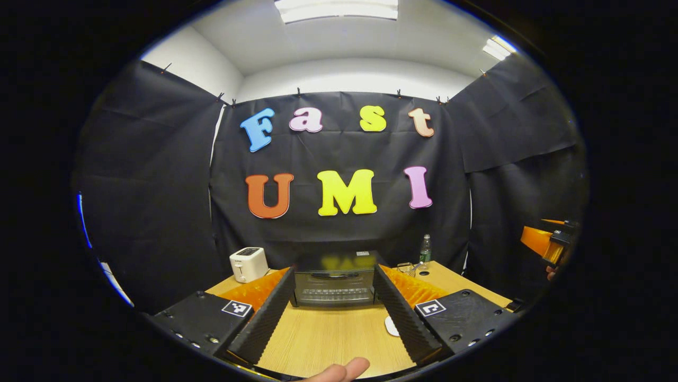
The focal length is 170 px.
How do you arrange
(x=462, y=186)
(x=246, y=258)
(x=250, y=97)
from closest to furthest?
(x=246, y=258), (x=462, y=186), (x=250, y=97)

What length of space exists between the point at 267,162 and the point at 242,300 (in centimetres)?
98.2

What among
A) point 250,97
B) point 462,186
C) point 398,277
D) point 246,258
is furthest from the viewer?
point 250,97

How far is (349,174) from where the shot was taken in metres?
0.962

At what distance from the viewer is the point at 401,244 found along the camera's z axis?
2.876ft

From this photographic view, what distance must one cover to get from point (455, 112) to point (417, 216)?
0.967 m

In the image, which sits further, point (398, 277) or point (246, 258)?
point (246, 258)

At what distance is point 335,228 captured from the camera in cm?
88.8

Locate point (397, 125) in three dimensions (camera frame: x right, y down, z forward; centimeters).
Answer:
(41.2, -53.6, 101.6)

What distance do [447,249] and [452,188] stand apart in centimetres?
43.5

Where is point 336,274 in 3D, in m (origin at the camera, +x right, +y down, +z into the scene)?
(-0.002, 0.256, 0.429)

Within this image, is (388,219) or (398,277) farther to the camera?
(388,219)

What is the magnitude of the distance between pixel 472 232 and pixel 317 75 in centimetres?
206.6

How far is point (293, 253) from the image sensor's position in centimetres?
86.8

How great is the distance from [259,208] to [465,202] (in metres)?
1.277

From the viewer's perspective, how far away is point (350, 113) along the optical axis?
39.92 inches

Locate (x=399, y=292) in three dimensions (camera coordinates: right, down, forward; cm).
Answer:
(4.2, 7.3, 8.9)

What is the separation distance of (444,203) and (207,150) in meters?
1.534

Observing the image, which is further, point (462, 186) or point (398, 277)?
point (462, 186)

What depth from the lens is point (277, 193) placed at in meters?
0.914

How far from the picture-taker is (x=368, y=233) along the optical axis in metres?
0.882

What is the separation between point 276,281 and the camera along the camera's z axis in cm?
11.2

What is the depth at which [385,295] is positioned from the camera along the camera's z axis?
103 millimetres
